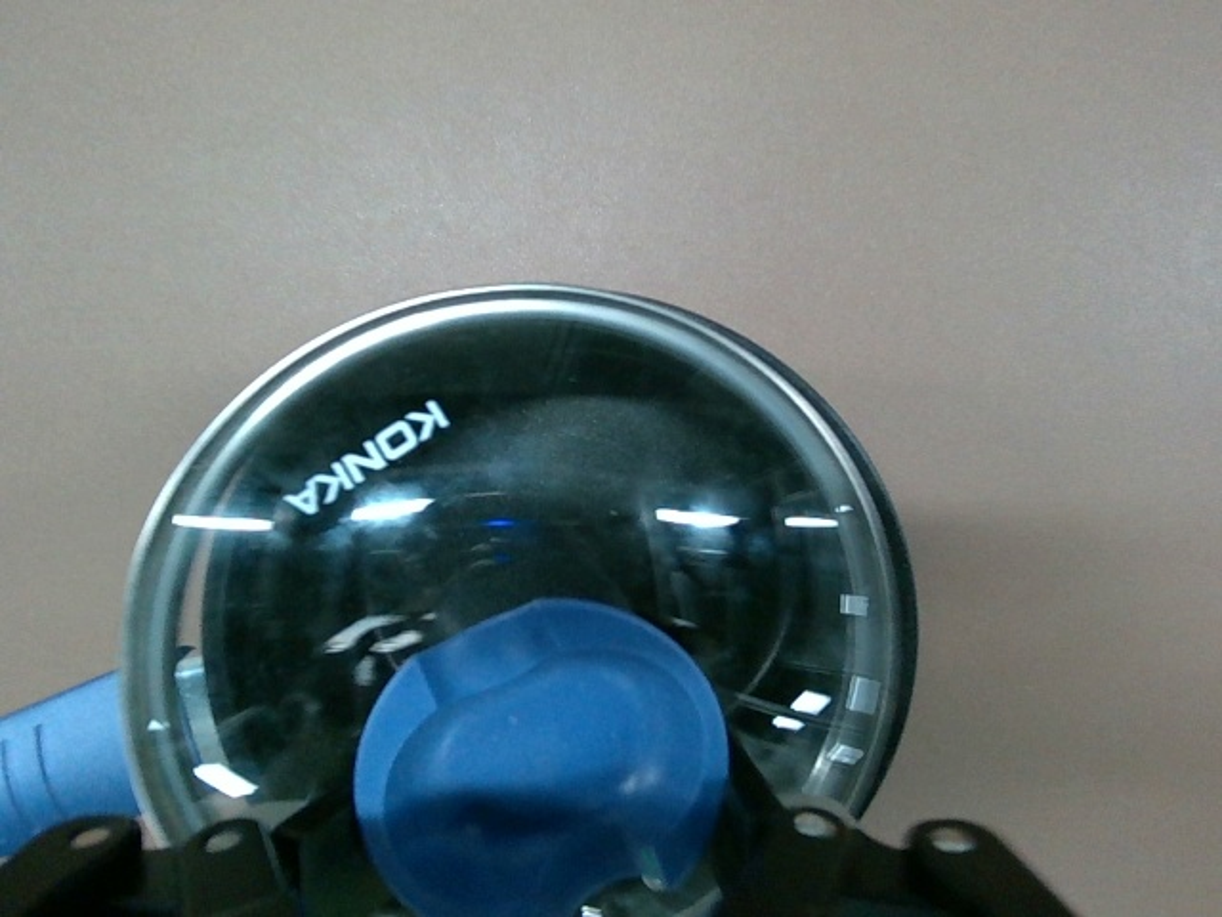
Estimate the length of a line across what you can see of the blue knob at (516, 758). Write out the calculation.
Actual size ≈ 6.1 cm
Edges: (358, 758), (730, 758)
Size in pixels = 730 − 358 = 372 px
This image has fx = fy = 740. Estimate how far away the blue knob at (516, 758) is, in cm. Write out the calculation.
Depth = focal length × actual size ÷ size in pixels = 740 × 6.1 ÷ 372 = 12.1 cm
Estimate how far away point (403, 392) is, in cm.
15.9
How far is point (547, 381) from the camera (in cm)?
16.1
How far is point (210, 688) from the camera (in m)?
0.165
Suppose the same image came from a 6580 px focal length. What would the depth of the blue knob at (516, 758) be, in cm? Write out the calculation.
Depth = focal length × actual size ÷ size in pixels = 6580 × 6.1 ÷ 372 = 107.9 cm
